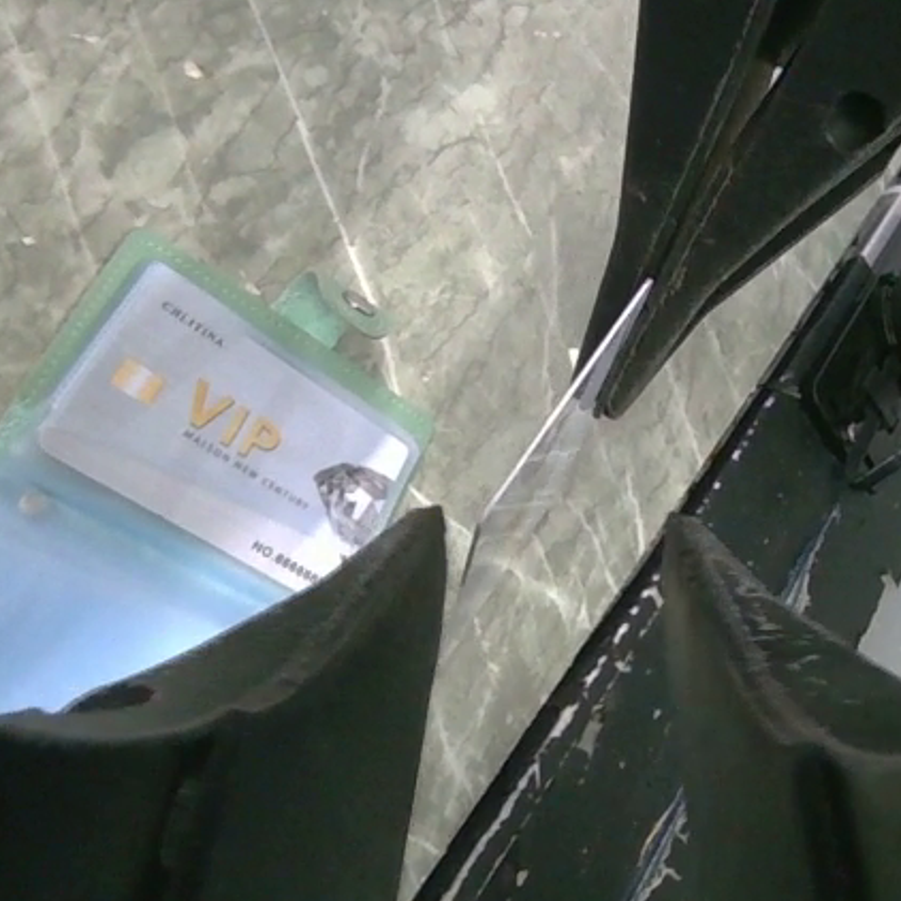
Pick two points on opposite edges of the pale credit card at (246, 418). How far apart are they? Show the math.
True size ≈ 5.4 cm
Edge pixels: (177, 524), (288, 357)
Size in the image = sqrt((288 - 177)^2 + (524 - 357)^2) = 201 px
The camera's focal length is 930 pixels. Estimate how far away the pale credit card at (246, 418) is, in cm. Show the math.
Distance from the camera = focal length * true size / size in the image = 930 * 5.4 / 201 = 25.0 cm
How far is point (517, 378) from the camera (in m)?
0.332
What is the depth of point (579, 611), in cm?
33.0
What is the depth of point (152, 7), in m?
0.269
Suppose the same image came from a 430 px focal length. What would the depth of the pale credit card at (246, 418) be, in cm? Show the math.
Distance from the camera = focal length * true size / size in the image = 430 * 5.4 / 201 = 11.6 cm
